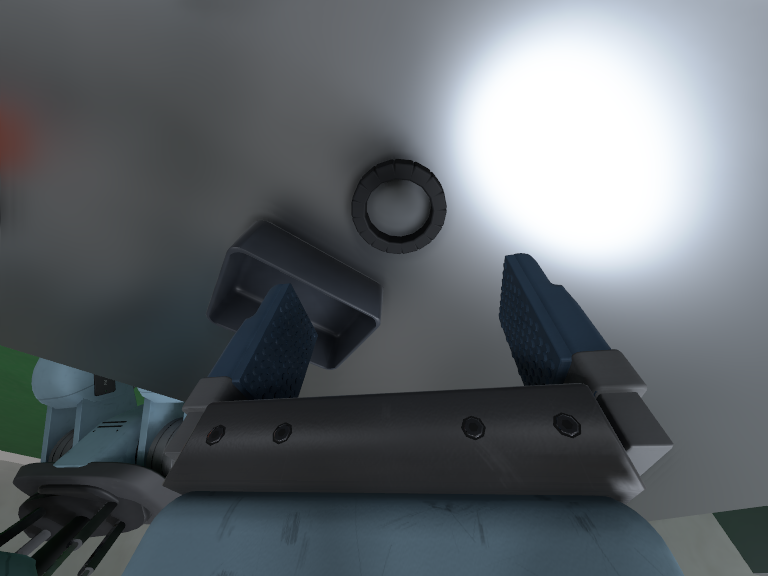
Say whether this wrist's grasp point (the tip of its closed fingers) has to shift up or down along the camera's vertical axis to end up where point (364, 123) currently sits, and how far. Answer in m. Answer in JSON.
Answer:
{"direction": "up", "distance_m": 0.107}

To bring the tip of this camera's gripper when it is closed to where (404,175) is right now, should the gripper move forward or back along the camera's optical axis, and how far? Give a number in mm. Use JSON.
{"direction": "forward", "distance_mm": 41}

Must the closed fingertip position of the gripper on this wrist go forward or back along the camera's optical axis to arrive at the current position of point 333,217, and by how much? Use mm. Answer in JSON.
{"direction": "forward", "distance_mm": 75}

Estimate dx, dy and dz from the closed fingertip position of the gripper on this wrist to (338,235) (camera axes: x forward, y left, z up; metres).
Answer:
(0.085, 0.043, 0.048)

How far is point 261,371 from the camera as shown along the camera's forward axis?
9.9 cm

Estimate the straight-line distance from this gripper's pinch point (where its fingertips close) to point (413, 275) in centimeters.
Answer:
10.9

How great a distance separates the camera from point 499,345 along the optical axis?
0.947ft

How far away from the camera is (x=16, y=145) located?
0.609 feet

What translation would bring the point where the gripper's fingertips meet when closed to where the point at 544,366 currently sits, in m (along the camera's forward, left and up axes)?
(-0.048, -0.043, -0.018)

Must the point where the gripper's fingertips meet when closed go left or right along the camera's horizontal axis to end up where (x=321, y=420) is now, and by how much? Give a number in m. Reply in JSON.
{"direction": "left", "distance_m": 0.021}

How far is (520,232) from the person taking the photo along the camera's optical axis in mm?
205

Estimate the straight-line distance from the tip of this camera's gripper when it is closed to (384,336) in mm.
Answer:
166

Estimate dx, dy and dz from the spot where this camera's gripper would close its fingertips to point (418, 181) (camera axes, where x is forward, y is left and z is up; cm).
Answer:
(4.3, -1.6, 7.5)

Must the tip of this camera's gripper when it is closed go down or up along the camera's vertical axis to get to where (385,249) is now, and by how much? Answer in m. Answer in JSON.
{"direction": "up", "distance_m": 0.036}

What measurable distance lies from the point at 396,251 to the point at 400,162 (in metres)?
0.06

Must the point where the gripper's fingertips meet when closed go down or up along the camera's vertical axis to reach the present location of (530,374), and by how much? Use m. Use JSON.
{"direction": "down", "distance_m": 0.024}

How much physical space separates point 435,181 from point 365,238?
0.207ft

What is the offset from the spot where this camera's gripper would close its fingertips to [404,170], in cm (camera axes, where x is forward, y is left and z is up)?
(3.9, -0.6, 8.0)

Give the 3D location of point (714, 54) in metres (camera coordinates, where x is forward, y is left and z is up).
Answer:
(0.137, -0.168, 0.118)

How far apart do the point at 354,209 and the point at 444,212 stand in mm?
62
